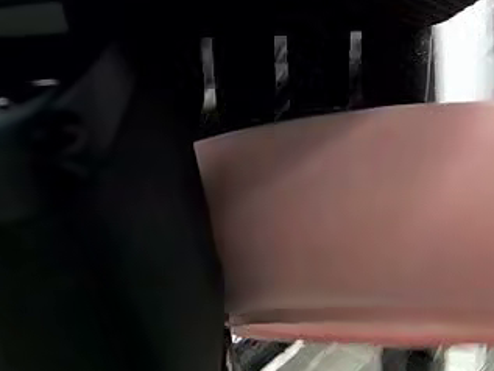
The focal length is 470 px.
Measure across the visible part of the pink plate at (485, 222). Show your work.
Physical size ≈ 4.2 cm
Endpoints: (484, 104), (487, 342)
Apparent size = √((487 - 484)² + (342 - 104)²) = 238 px
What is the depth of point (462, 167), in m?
0.08
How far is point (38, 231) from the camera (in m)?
0.05
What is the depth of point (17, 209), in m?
0.05
